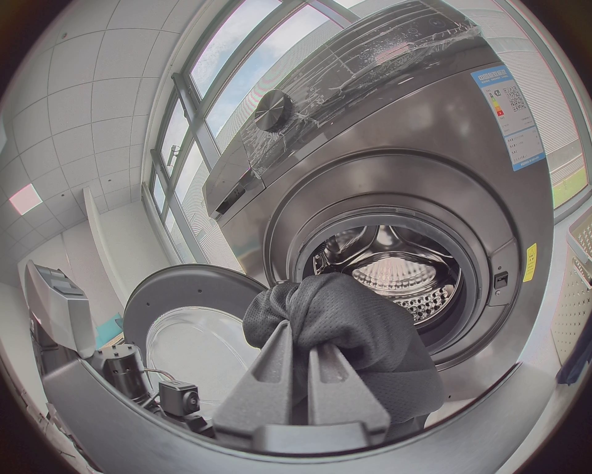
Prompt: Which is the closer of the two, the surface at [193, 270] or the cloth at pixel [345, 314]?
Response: the cloth at pixel [345, 314]

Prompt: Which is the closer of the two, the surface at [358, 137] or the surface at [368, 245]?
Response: the surface at [358, 137]

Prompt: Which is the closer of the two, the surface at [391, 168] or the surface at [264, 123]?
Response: the surface at [391, 168]

